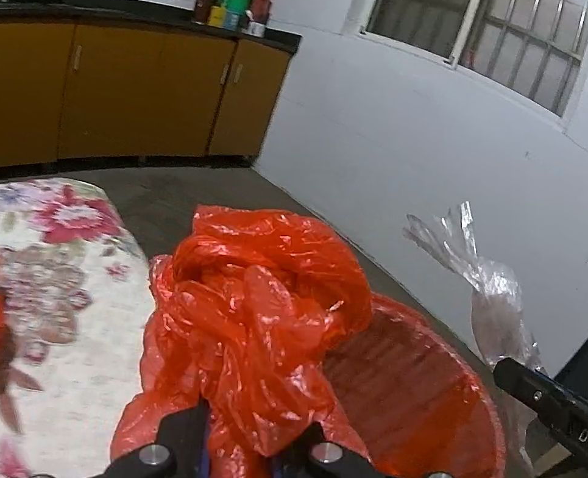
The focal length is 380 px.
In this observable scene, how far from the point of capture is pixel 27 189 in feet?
1.198

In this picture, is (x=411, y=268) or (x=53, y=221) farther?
(x=411, y=268)

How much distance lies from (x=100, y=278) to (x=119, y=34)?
145.3 centimetres

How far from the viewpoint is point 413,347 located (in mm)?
431

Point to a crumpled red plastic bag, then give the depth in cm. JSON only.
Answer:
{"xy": [261, 308], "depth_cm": 9.1}

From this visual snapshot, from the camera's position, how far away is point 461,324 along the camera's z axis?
1.437 meters

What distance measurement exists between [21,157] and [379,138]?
1.585 m

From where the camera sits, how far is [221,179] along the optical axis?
1.952 m

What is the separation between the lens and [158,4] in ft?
5.755

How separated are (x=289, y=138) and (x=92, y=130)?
103.5cm

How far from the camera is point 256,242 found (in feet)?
0.379

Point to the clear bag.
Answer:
[486,284]

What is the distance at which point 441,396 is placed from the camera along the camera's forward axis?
0.401 meters

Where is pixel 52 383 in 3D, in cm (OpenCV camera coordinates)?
(-15.7, 9.1, 19.4)

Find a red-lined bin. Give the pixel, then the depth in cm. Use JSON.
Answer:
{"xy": [443, 400], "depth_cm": 39.5}

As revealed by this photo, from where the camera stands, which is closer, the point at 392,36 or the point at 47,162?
the point at 47,162

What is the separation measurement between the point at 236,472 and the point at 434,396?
406 mm

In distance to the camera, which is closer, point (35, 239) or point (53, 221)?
point (35, 239)

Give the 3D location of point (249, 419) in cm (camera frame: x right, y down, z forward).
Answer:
(-0.9, 4.0, 7.6)

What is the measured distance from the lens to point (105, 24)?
1223mm
